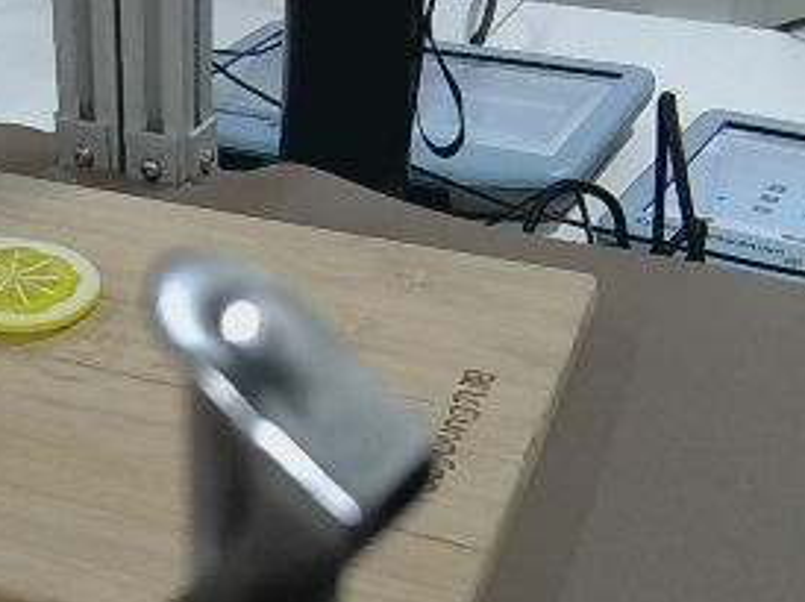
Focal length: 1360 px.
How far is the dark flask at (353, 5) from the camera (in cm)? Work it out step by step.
True span ≈ 6.9 cm
Endpoints: (287, 2), (425, 10)
Span in pixels = √((425 − 287)² + (10 − 2)²) = 138 px
Distance from the camera = focal length × true span ÷ span in pixels = 1360 × 6.9 ÷ 138 = 68.0 cm
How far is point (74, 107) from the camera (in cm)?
59.1
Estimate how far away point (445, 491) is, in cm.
38.4
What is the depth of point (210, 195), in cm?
57.8
